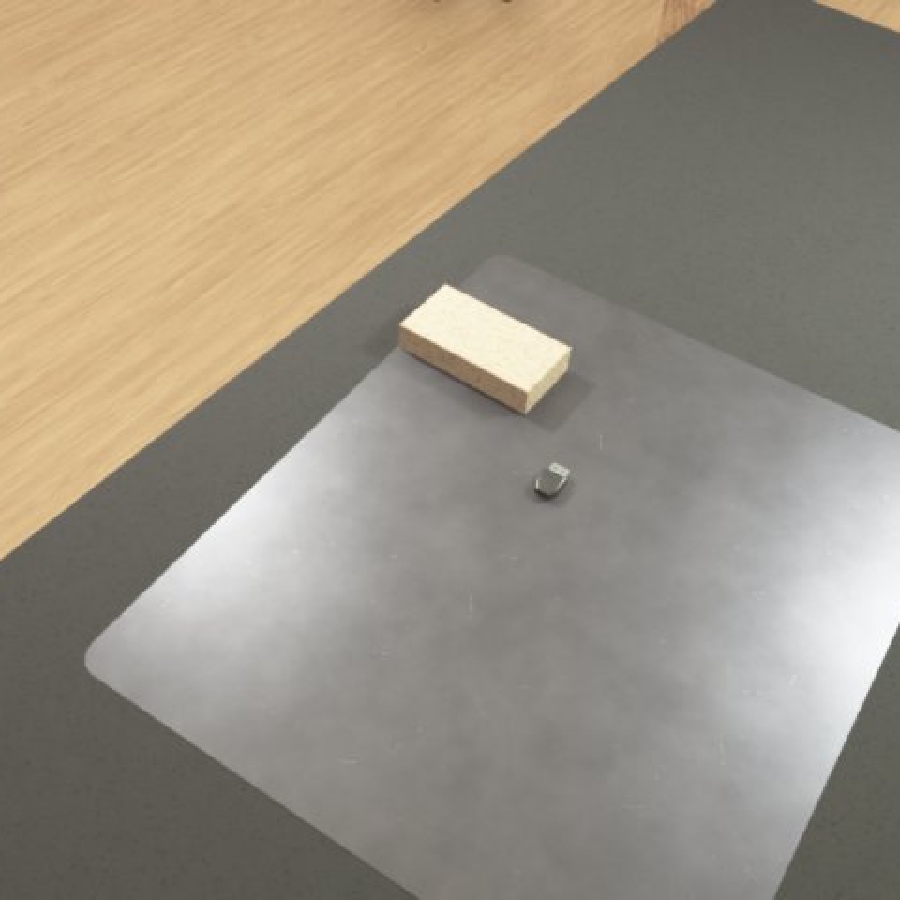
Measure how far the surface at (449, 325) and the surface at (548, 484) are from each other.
17 cm
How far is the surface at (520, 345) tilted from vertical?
90 degrees
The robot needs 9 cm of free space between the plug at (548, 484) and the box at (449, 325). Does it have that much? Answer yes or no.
no
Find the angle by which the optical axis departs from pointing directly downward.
41 degrees
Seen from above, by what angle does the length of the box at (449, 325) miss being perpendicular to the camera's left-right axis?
57 degrees
